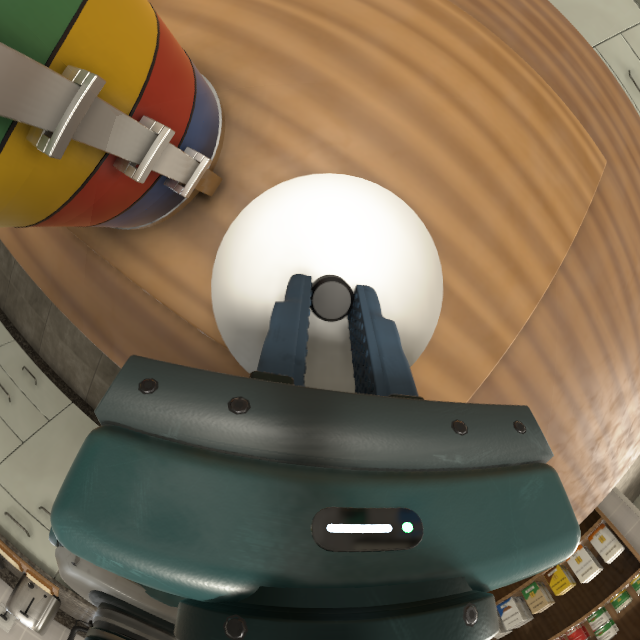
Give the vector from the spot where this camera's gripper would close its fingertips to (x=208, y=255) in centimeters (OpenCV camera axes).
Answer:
(-8.1, -3.2, 4.0)

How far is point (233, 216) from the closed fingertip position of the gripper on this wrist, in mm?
91

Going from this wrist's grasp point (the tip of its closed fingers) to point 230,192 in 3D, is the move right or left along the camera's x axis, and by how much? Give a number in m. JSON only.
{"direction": "left", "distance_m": 0.065}

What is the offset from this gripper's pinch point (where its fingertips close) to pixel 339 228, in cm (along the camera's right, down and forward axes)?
(0.5, -3.4, -0.5)

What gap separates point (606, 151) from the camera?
0.591 ft

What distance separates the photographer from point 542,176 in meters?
0.182

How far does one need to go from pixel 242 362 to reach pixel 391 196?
0.399 feet

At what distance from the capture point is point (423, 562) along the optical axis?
3.6cm

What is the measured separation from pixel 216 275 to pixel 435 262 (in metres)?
0.118

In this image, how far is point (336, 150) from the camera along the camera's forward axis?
0.178 metres

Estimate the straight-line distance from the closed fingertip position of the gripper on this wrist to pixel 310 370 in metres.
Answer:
0.043

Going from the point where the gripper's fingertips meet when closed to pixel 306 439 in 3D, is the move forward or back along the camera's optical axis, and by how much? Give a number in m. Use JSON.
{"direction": "back", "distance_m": 0.097}

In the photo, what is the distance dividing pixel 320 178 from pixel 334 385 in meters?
0.113

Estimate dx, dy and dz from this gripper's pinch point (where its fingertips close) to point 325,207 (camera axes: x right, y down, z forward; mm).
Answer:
(-2, -45, -7)

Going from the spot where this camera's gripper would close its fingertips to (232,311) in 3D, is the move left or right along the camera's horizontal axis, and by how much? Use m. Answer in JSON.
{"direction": "left", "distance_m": 0.052}

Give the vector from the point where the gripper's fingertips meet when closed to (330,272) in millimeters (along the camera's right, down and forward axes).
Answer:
(0, -13, 1)

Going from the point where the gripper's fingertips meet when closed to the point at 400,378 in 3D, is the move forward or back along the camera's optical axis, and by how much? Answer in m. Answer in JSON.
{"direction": "back", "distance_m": 0.059}

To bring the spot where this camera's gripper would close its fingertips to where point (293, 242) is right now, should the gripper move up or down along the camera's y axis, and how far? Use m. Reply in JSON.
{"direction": "up", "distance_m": 0.027}

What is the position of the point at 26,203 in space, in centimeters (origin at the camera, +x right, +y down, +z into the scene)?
(-10.5, -4.2, 6.5)

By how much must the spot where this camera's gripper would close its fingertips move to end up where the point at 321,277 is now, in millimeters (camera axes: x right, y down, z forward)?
(-4, -9, -4)
